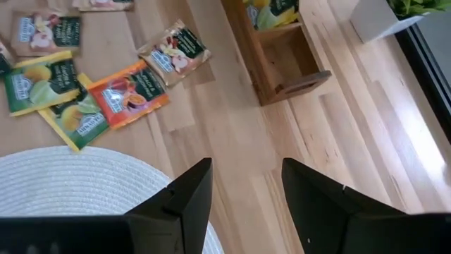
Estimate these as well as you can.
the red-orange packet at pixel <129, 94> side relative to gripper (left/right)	left
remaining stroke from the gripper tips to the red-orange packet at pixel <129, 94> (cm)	17.9
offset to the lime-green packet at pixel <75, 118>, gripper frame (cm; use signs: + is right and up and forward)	(-19.0, -2.7, 15.2)
